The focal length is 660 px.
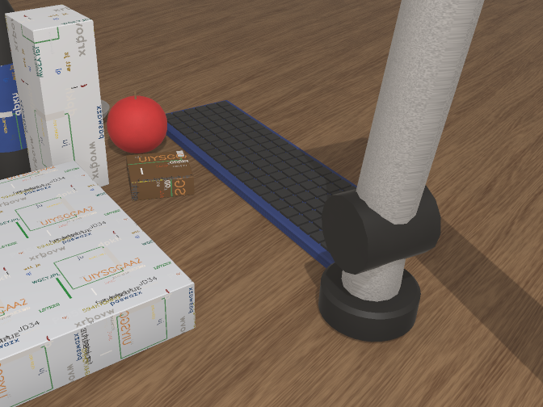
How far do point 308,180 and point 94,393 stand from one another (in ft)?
1.289

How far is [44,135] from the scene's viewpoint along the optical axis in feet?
2.475

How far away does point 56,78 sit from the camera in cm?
72.3

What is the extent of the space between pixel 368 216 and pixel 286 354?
147 millimetres

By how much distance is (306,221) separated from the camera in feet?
2.457

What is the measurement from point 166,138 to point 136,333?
1.411 ft

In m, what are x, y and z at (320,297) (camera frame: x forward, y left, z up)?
(0.634, -0.047, -0.090)

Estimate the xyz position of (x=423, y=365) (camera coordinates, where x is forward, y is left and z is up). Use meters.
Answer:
(0.591, -0.135, -0.143)

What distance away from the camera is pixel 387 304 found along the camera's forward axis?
605 mm

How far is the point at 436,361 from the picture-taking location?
0.596 metres

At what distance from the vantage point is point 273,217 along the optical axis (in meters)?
0.764

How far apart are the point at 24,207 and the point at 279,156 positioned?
340mm

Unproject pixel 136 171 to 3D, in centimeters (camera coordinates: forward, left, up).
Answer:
(81.1, 16.5, 3.9)

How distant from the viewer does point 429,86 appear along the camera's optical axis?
1.572ft

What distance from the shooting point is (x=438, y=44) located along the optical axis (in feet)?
1.508

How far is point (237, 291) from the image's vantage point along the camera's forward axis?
0.666m

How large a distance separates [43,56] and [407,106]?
0.412 m

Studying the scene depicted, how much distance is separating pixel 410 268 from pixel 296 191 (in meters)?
0.172
